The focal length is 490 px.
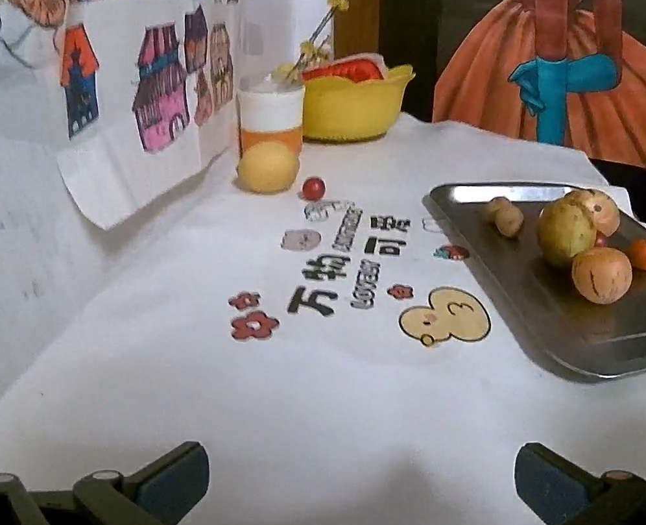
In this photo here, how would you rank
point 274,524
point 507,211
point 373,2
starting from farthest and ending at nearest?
point 373,2 > point 507,211 > point 274,524

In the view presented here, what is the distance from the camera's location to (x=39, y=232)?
0.285 metres

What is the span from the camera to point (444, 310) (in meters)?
0.319

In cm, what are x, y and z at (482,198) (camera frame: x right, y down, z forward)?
(16.9, -7.2, 49.3)

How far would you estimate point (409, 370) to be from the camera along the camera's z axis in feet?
0.880

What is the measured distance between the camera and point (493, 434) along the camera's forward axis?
22.3cm

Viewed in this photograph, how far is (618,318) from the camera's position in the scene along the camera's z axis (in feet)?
0.998

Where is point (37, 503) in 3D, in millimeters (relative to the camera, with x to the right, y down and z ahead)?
(-62, 47, 79)

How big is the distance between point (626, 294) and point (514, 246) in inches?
4.29

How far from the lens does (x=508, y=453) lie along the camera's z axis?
8.32 inches

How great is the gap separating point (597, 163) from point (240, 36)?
0.861m

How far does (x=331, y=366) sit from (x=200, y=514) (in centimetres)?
11.7

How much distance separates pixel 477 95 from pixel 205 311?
87.7 cm

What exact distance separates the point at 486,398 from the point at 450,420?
28 mm

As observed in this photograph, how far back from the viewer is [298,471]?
0.208 metres

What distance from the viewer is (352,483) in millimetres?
201

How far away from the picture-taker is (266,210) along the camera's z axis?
0.472m

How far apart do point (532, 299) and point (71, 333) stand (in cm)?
33.1

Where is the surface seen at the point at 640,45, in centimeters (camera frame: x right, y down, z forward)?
(68.7, -52.2, 82.9)

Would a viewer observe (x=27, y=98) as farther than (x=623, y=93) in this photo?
No

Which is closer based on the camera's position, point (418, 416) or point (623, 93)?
point (418, 416)

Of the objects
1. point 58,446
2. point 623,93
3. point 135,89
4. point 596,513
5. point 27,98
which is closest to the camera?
point 596,513
